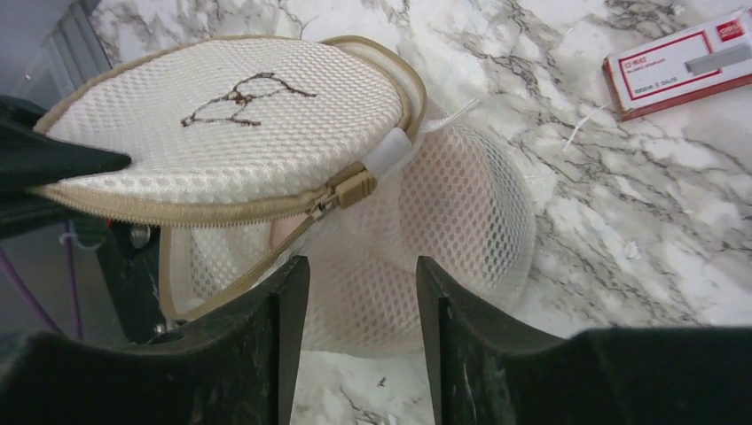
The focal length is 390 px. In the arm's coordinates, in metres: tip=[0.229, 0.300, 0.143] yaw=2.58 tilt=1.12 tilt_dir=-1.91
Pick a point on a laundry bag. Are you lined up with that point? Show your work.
Laundry bag: at (288, 139)
Where the gripper would land if it went straight down: (401, 267)
Gap right in the picture: about -0.015 m
Gap up in the picture: about 0.043 m
Picture right, in the arm's axes = (cos(yaw), sin(yaw)) = (cos(2.58), sin(2.58)) = (-0.846, 0.533)
Picture up, in the arm's axes = (-sin(yaw), cos(yaw)) = (-0.533, -0.846)
Move = gap right * picture right + gap up * picture up = -0.015 * (-0.846, 0.533) + 0.043 * (-0.533, -0.846) = (-0.010, -0.044) m
Goal = tip + move = (0.229, 0.300) + (-0.010, -0.044) = (0.219, 0.256) m
Length of the move = sqrt((-0.010)^2 + (-0.044)^2) = 0.045 m
Lined up (within 0.02 m)? 0.045 >= 0.02, so no
